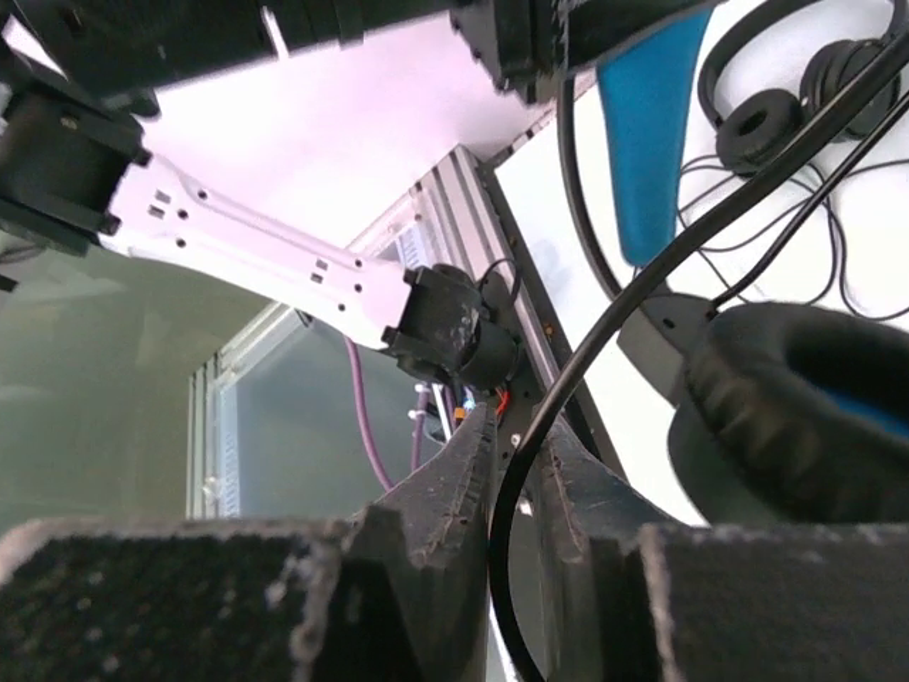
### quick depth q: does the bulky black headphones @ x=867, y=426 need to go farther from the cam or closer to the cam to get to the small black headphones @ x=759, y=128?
Farther

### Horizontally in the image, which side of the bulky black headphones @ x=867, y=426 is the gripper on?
Left

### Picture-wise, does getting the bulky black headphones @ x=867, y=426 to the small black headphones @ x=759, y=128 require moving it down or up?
Up

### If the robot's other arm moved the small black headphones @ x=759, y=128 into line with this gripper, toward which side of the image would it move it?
Left

